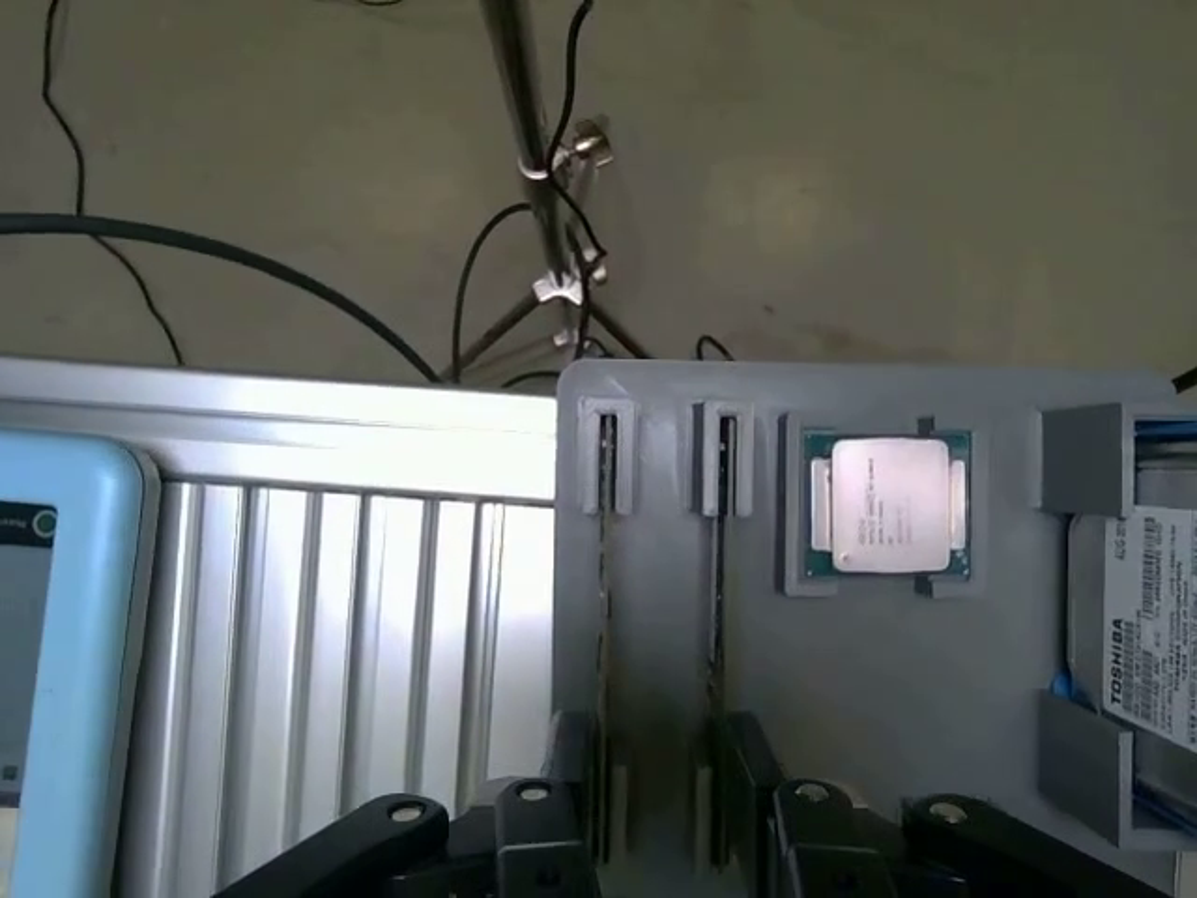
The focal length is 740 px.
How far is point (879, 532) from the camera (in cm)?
23.0
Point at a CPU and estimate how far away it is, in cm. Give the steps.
Pixel: (889, 509)
Endpoints: (810, 504), (967, 504)
Apparent size = 967 - 810 = 157 px
Actual size: about 5.0 cm
Depth = focal length * actual size / apparent size = 740 * 5.0 / 157 = 23.6 cm
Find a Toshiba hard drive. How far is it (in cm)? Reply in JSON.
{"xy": [1141, 635], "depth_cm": 20.4}
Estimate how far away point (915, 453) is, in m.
0.230
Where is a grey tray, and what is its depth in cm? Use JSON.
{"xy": [879, 693], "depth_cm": 24.2}
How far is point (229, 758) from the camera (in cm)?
24.9
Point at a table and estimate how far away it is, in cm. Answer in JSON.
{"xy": [358, 635], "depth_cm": 25.2}
